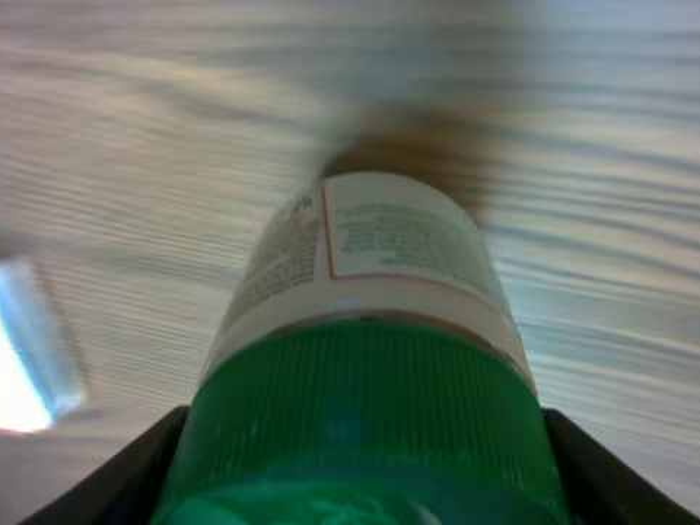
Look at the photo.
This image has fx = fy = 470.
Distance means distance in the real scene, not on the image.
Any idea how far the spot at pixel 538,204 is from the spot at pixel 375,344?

About 9.6 cm.

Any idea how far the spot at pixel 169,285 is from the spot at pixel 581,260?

About 15.3 cm.

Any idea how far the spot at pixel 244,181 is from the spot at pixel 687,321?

About 15.5 cm.

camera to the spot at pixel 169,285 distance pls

It's about 19.4 cm away.

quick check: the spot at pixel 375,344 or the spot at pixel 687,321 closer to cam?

The spot at pixel 375,344 is closest.

